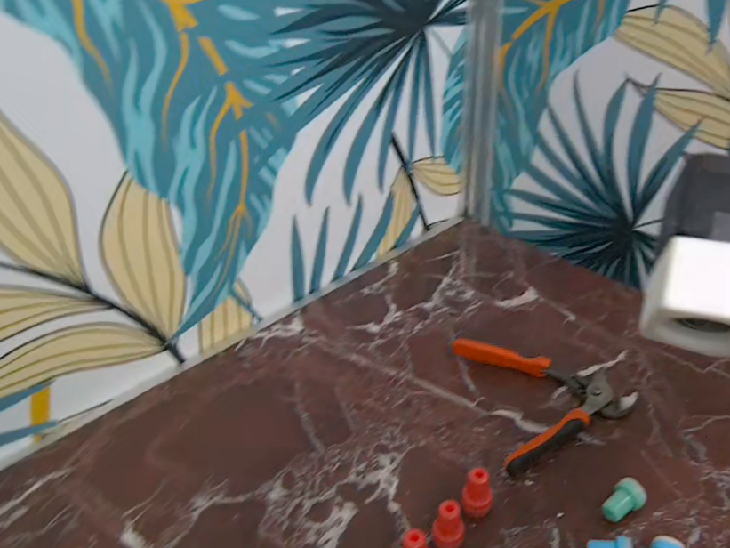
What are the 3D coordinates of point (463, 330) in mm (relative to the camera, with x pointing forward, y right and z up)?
(723, 123, -68)

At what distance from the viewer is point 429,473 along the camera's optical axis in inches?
21.42

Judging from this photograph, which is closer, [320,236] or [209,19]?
[209,19]

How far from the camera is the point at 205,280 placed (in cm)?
71.9

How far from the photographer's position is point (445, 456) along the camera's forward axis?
560mm

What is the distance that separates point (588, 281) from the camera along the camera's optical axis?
2.636ft

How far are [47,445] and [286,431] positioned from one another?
0.760ft

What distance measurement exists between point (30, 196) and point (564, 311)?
1.936 feet

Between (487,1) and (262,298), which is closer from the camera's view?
(262,298)

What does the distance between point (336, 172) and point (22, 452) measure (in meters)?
0.466

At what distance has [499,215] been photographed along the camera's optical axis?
101.0cm

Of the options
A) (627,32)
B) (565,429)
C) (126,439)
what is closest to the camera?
(565,429)

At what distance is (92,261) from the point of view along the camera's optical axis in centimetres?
62.0

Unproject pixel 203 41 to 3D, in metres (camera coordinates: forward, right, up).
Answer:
(0.638, -0.157, 0.211)

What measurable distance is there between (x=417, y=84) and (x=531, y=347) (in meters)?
0.391

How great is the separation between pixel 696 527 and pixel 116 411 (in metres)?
0.572

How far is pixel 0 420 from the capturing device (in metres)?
0.599

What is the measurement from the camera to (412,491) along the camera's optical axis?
52.7 centimetres

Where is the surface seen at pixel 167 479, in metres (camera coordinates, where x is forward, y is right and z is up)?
(0.554, -0.181, -0.181)

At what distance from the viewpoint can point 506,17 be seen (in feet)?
2.880

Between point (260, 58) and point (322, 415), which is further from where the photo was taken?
point (260, 58)

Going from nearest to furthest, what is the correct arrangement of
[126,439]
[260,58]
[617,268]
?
[126,439], [260,58], [617,268]

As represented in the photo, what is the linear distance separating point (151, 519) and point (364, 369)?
0.855 ft
